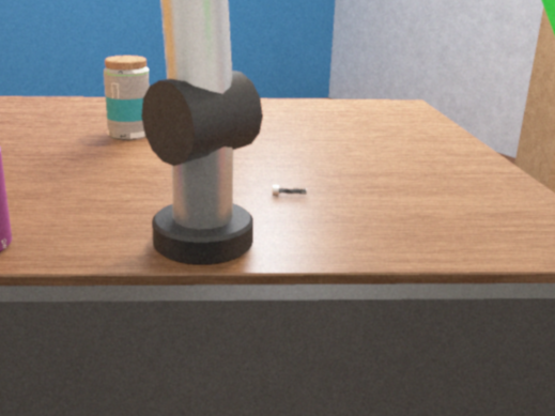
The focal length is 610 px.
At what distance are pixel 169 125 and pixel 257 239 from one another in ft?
0.632

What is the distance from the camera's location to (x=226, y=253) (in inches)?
26.90

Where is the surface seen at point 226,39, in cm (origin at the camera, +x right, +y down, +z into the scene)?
(-5.5, -17.9, 63.4)

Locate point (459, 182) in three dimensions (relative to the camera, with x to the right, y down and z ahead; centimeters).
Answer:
(28.6, -4.1, 97.1)

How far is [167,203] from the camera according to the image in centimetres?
84.5

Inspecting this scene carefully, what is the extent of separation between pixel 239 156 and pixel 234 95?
40.2 cm

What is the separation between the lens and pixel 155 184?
91.3cm

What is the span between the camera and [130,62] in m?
1.064

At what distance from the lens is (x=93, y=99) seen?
141.5 cm

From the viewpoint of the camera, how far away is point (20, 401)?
42.3 centimetres

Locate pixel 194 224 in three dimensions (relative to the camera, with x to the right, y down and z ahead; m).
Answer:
(-0.095, 0.018, 0.688)

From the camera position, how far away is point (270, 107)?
1.400m

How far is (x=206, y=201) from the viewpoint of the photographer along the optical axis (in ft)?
2.223

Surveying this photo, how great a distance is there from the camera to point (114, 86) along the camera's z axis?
107.4 cm
